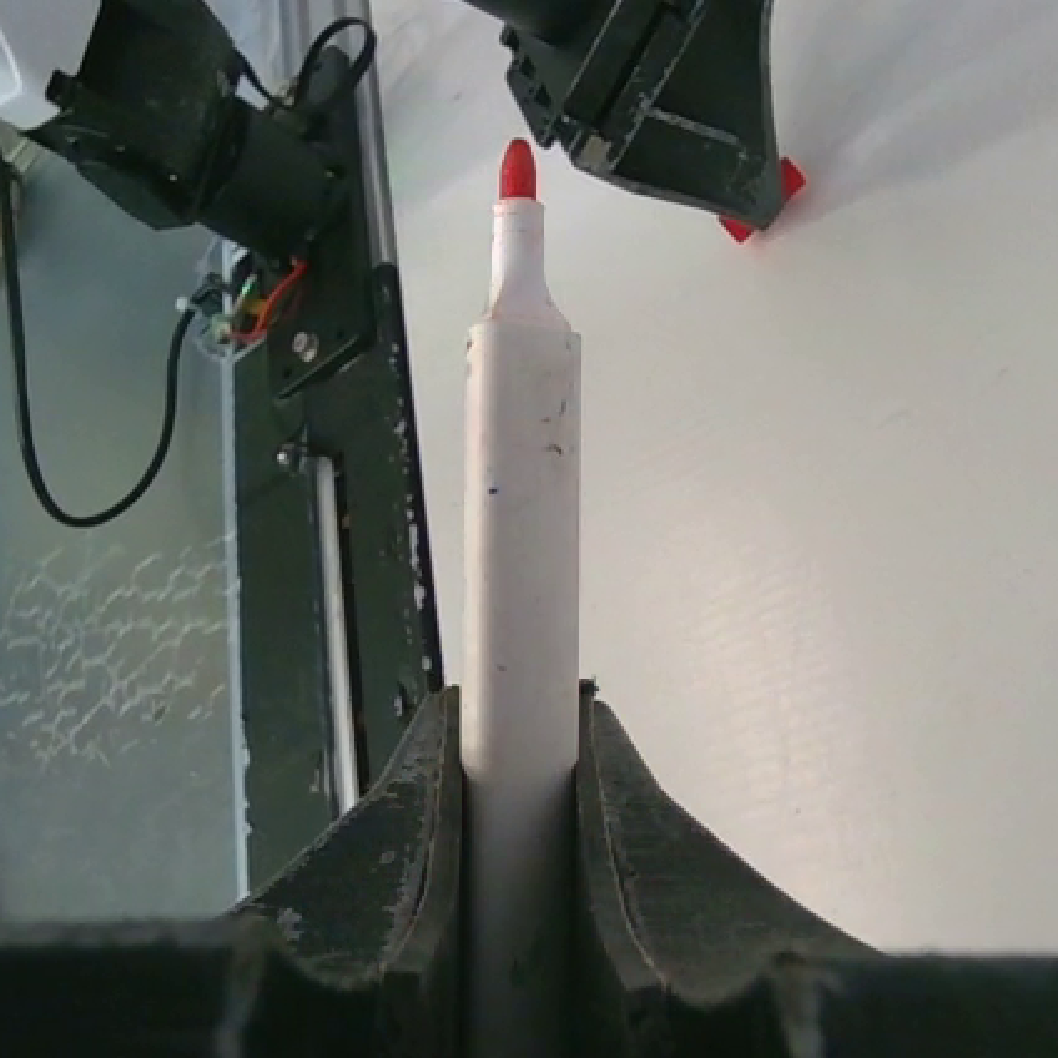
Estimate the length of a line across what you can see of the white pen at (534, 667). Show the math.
Physical span ~ 1.1 cm
Opposite edges: (465, 667), (577, 668)
Span in pixels = sqrt((577 - 465)**2 + (668 - 667)**2) = 112 px
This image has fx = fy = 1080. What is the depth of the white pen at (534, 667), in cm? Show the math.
Distance = focal length * physical span / span in pixels = 1080 * 1.1 / 112 = 10.6 cm
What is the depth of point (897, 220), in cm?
34.5
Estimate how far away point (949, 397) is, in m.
0.32
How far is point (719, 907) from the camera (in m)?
0.08
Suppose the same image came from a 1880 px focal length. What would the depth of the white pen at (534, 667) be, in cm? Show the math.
Distance = focal length * physical span / span in pixels = 1880 * 1.1 / 112 = 18.5 cm
